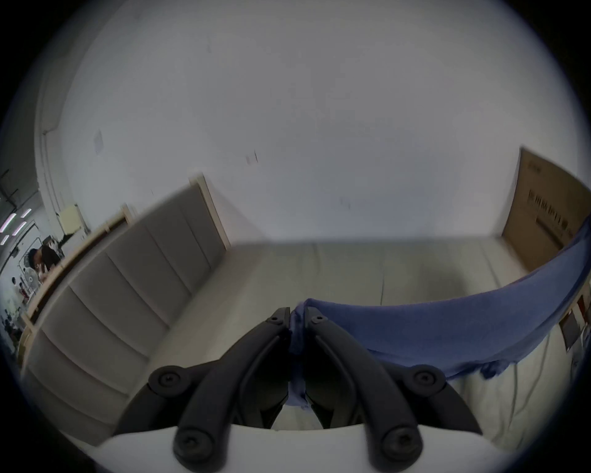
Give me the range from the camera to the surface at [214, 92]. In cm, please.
48.0 centimetres.
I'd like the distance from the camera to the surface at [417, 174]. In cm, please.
50.9 centimetres.
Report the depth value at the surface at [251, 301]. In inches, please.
20.7 inches.
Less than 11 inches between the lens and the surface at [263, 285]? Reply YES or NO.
NO.
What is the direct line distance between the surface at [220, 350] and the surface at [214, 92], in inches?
34.5 inches.
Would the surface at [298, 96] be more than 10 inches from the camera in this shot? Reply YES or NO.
YES.
